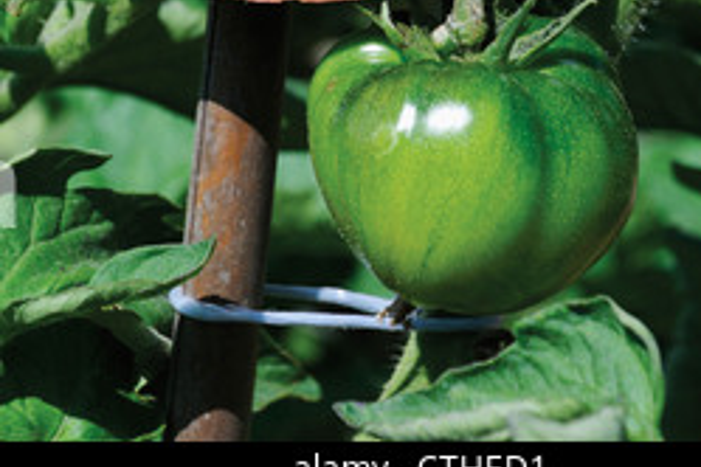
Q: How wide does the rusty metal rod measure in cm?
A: 1.7 centimeters
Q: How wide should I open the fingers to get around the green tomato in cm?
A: 6.5 centimeters
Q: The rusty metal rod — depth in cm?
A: 65.8 centimeters
